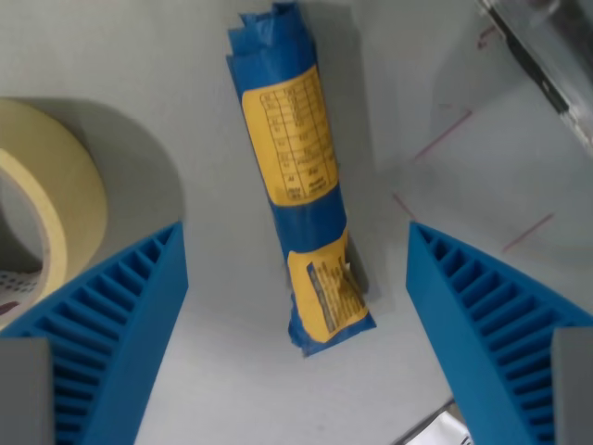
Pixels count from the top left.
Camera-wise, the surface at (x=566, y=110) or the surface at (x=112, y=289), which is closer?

the surface at (x=112, y=289)

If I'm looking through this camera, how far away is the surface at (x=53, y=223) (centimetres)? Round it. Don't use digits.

twenty-one centimetres

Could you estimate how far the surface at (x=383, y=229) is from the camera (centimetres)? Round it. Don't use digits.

twenty-seven centimetres

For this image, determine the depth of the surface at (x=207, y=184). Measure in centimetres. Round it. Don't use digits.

twenty-six centimetres

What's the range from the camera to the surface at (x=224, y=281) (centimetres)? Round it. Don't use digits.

twenty-eight centimetres

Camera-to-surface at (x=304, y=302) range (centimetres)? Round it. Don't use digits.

twenty-five centimetres

